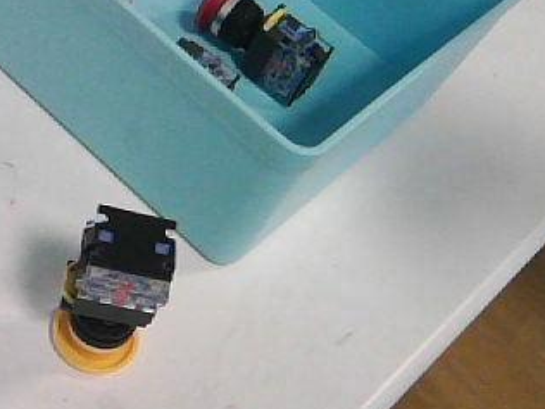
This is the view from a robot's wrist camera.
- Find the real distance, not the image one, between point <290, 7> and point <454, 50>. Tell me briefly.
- Just about 15.7 cm.
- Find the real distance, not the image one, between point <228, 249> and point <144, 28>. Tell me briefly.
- Just about 11.2 cm.
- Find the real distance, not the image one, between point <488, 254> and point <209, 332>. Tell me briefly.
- Just about 18.8 cm.
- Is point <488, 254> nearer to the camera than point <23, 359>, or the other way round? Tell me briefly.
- That would be point <23, 359>.
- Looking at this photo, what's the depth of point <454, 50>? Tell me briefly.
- Maybe 44.6 cm.
